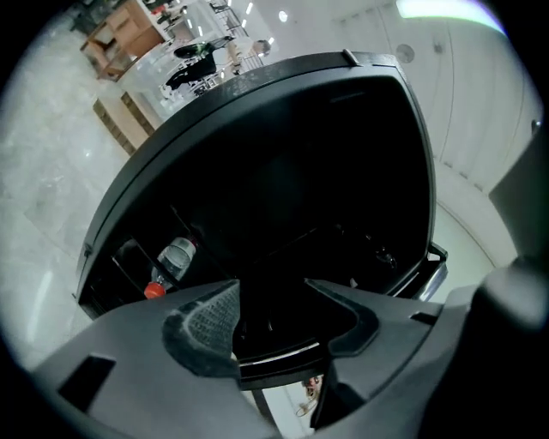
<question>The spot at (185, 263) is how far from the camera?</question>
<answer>233 mm.</answer>
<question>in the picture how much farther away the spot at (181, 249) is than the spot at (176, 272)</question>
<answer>32 mm.</answer>
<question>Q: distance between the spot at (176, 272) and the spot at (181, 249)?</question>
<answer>49 mm.</answer>
